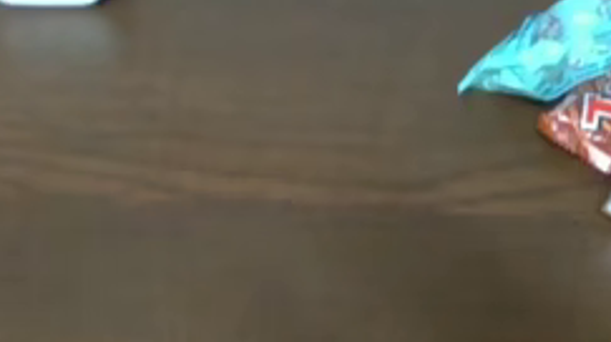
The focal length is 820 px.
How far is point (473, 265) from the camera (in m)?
0.445
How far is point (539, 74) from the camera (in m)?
0.508
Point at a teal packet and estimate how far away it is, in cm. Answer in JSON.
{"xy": [569, 44], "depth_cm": 51.1}
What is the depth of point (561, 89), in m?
0.514
